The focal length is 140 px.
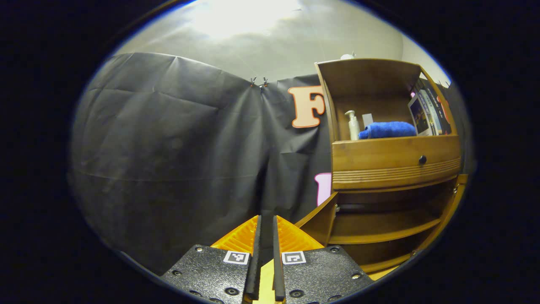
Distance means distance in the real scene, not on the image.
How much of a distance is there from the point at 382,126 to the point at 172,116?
26.84 inches

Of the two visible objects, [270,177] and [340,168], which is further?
[270,177]

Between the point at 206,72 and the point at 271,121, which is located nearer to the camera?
the point at 206,72

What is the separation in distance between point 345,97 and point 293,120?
14.05 inches

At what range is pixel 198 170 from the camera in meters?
0.451

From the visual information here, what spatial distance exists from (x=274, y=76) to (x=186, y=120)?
0.751 m

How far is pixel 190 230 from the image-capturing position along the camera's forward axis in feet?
1.190

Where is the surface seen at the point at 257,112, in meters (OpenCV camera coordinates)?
(-0.068, -0.269, 0.737)

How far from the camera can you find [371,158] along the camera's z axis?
268 mm

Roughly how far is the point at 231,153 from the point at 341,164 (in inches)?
16.92

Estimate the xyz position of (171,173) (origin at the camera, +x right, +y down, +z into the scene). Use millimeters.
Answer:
(-336, 76, 368)

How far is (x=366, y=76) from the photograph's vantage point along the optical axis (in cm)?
39.4

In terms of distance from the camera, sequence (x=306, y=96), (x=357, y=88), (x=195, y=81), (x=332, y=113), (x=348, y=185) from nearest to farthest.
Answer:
(x=348, y=185)
(x=332, y=113)
(x=195, y=81)
(x=357, y=88)
(x=306, y=96)

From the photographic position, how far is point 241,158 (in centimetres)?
58.6

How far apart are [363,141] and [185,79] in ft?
2.297

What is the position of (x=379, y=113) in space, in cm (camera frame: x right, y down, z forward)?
(57.4, -24.0, 50.7)

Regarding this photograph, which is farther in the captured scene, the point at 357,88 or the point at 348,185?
the point at 357,88

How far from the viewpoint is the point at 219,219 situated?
462mm

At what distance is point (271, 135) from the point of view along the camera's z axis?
0.731 meters

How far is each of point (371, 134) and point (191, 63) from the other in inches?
31.56

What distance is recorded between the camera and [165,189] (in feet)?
1.112

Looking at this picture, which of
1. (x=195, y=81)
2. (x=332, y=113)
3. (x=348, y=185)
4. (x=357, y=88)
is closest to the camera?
(x=348, y=185)

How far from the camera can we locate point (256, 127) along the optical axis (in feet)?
2.266
